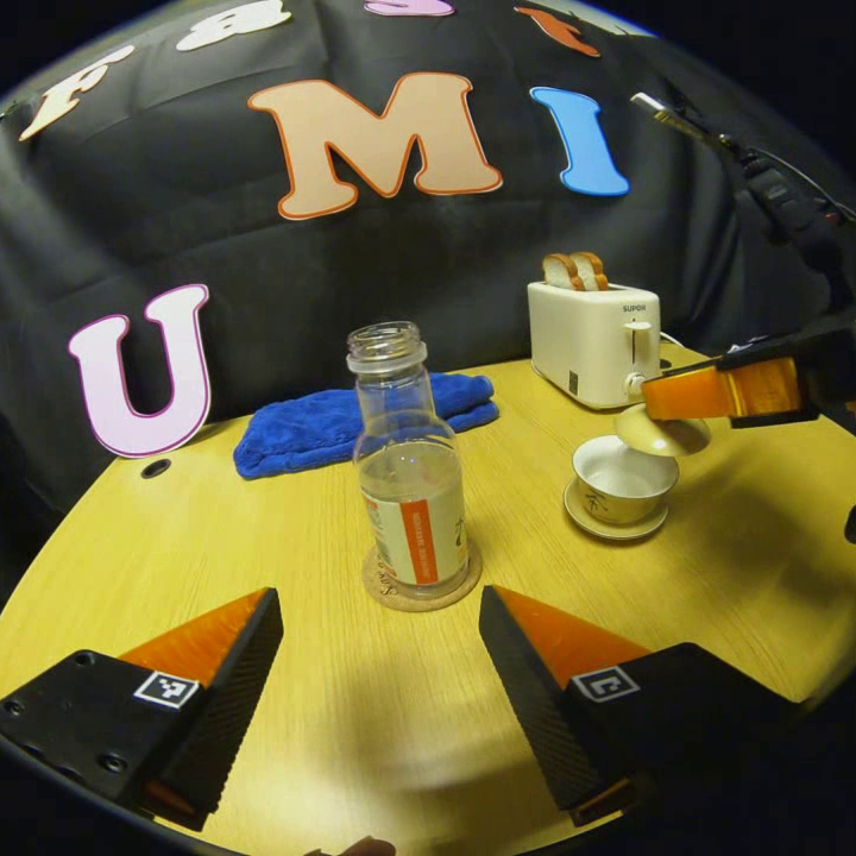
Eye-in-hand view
### Starting from the centre of the picture, which direction leads toward the cup at (624, 479), left or right?
Right.

### To blur out the cup at (624, 479) for privacy, which half of the image can stay sharp, left or right?
Left.

### Moving the toaster at (593, 328) only sideways to close the gap with the bottle at (408, 465), does it go left or right?
Left.

